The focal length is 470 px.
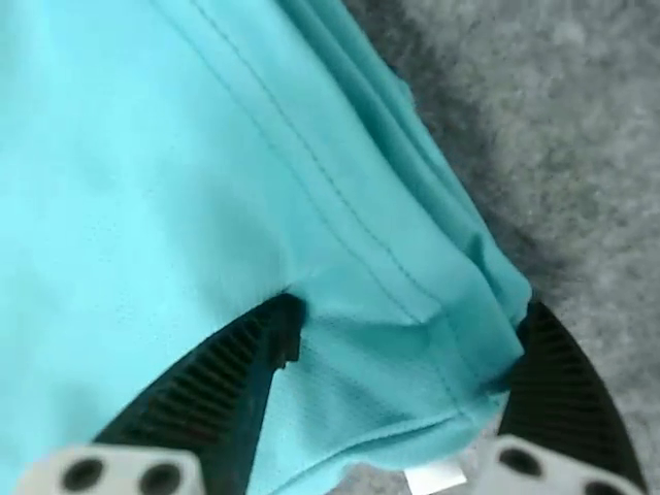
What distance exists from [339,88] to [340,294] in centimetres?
4.7

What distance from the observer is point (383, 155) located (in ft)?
0.326

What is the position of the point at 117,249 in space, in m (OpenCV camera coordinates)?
(-0.053, 0.002, 0.119)

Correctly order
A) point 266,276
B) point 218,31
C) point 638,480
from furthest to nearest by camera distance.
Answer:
1. point 266,276
2. point 218,31
3. point 638,480

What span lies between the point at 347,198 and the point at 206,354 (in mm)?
45

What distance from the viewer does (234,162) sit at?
105 mm

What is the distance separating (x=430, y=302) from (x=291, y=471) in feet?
0.216

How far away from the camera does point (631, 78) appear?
90 millimetres

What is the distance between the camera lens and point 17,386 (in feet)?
0.473

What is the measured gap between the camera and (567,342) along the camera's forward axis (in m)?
0.100

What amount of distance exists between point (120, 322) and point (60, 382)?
0.108ft

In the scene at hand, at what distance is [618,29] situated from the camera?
0.286 feet

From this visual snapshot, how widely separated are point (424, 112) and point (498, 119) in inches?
0.60

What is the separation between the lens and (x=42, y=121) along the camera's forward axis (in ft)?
0.358

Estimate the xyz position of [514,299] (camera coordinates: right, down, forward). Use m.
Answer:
(0.042, 0.013, 0.104)

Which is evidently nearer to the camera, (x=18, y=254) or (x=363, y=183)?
(x=363, y=183)

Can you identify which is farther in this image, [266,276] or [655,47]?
[266,276]

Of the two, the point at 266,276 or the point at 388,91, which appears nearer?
the point at 388,91

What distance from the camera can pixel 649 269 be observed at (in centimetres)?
10.5

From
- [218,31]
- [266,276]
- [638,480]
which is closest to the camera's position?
[638,480]

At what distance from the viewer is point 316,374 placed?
12.1 centimetres

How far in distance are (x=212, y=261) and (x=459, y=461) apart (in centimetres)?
8.6

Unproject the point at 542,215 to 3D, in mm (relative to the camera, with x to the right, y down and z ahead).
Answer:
(48, -6, 103)
